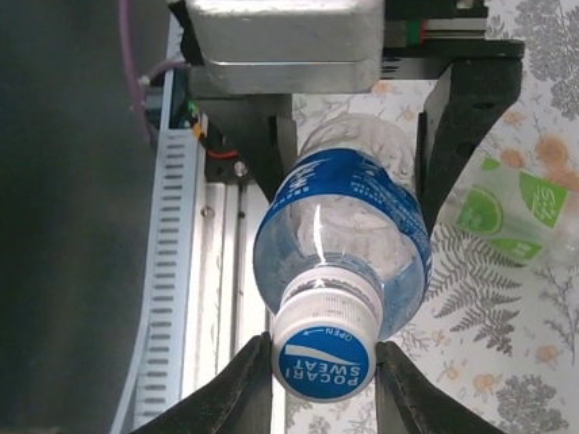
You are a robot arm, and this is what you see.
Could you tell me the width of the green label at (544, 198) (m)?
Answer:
0.034 m
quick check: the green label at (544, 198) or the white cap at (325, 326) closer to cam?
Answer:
The white cap
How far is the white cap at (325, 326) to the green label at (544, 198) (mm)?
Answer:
344 mm
